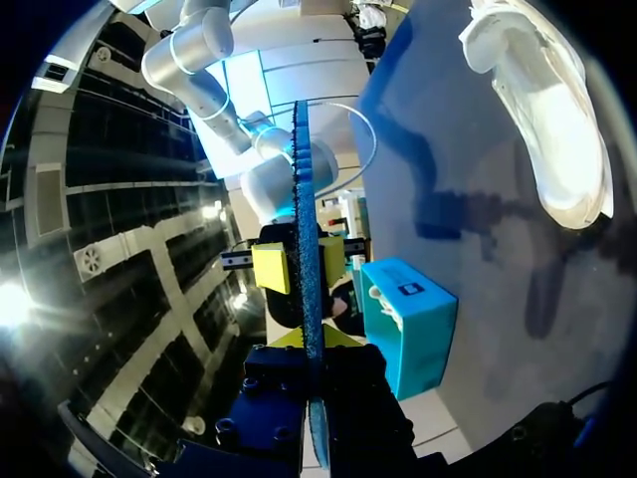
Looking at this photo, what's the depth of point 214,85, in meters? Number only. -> 0.318
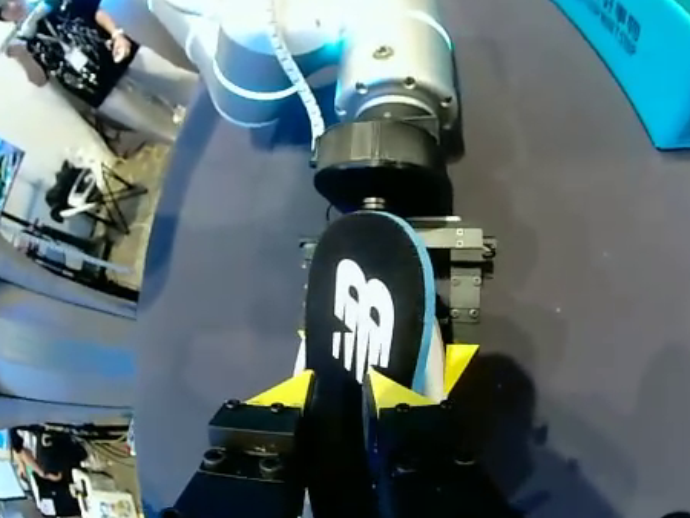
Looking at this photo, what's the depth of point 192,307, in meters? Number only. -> 0.340
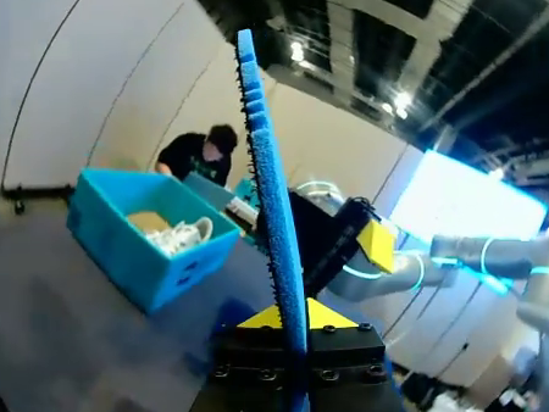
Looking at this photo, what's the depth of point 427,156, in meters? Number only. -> 1.673
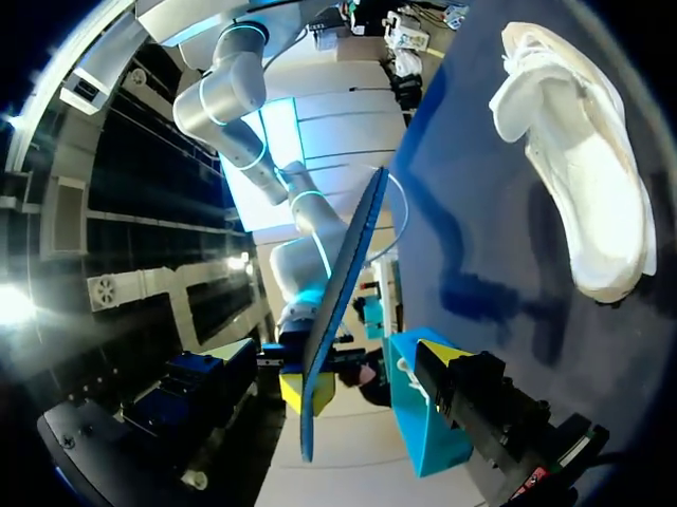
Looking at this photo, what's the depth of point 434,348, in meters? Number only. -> 0.086
